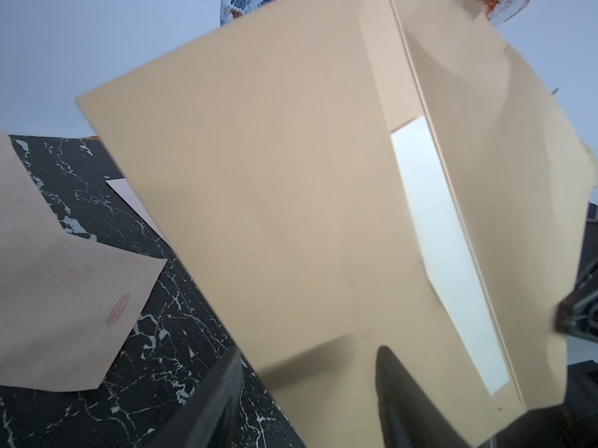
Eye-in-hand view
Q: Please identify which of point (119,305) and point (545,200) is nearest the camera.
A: point (545,200)
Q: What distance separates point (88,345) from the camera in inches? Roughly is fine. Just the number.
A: 9
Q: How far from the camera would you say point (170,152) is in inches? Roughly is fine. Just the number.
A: 3
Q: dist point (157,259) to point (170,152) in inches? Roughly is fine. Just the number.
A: 11
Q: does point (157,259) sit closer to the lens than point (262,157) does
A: No.
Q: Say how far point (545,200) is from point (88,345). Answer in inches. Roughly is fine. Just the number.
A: 13
